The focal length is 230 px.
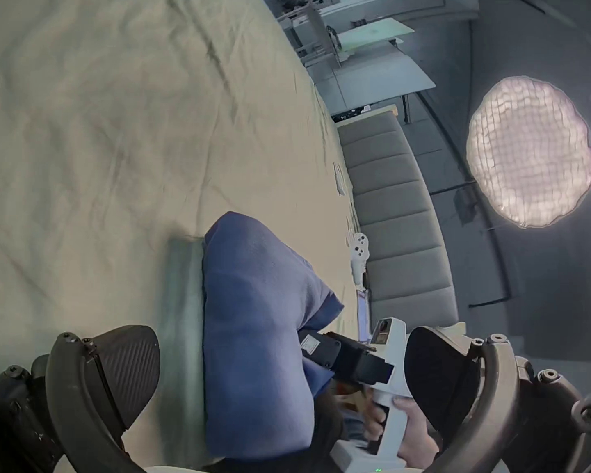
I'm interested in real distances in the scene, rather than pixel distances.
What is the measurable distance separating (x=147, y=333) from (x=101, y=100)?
12.5cm

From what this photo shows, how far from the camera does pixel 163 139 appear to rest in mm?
130

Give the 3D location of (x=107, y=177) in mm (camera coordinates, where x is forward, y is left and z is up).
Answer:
(90, 95, 28)

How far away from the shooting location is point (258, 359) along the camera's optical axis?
11.2cm

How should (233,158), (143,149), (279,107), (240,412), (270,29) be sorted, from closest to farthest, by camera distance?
(240,412) → (143,149) → (233,158) → (279,107) → (270,29)

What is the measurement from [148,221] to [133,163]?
35 millimetres

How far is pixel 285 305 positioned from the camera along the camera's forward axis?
0.14 m

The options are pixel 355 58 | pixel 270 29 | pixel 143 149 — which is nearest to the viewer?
pixel 143 149

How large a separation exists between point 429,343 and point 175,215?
0.15 metres

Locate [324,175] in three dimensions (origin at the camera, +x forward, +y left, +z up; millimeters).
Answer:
(609, -79, 163)

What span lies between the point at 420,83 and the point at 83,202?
131.38 inches

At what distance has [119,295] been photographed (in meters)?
0.09

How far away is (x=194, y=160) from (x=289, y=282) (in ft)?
0.37

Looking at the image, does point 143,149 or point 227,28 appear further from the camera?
point 227,28

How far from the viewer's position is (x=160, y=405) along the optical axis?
88 mm

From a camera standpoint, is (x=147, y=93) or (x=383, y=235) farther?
(x=383, y=235)

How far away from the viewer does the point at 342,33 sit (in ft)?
10.19

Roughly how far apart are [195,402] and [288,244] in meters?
0.21

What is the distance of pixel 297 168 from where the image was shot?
1.309 feet

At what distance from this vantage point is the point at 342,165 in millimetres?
992

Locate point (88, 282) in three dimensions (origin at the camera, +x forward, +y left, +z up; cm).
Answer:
(7.5, 9.0, -2.2)

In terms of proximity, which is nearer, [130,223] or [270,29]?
[130,223]

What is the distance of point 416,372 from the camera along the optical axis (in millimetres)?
78
